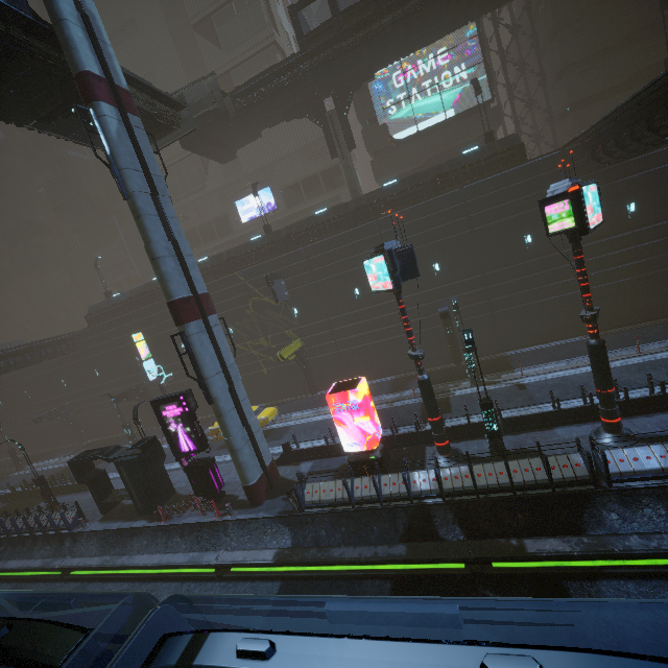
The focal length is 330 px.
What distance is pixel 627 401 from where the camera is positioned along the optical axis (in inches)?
528

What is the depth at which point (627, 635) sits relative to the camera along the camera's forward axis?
26.0ft

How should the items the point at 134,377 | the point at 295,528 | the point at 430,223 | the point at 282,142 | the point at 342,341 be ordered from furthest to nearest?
the point at 282,142 → the point at 134,377 → the point at 342,341 → the point at 430,223 → the point at 295,528

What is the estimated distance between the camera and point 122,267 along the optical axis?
49.5m

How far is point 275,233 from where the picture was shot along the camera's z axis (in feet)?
90.7

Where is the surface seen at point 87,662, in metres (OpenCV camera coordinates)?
(-4.65, 6.18, 6.29)

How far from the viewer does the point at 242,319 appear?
29641 millimetres

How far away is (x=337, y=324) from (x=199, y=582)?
18291mm

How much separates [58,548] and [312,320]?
21.2m

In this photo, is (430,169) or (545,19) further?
(545,19)

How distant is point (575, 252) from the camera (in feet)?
37.8

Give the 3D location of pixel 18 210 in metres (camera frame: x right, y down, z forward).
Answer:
(-46.62, -18.26, 49.31)

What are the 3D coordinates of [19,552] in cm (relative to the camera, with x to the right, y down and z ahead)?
(-1909, 1327, 2027)

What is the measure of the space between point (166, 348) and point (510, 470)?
31.0 metres

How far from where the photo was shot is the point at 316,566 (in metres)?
12.4

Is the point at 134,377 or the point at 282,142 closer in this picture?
the point at 134,377

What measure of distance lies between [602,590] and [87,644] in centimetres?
1226

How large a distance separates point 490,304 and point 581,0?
25.6 meters

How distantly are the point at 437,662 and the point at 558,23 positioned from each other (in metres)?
41.3

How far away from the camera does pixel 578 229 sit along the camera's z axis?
10.3 m

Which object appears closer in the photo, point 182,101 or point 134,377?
point 182,101

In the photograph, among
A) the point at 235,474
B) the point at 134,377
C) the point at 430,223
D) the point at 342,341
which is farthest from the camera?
the point at 134,377

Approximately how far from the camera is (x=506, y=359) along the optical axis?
901 inches
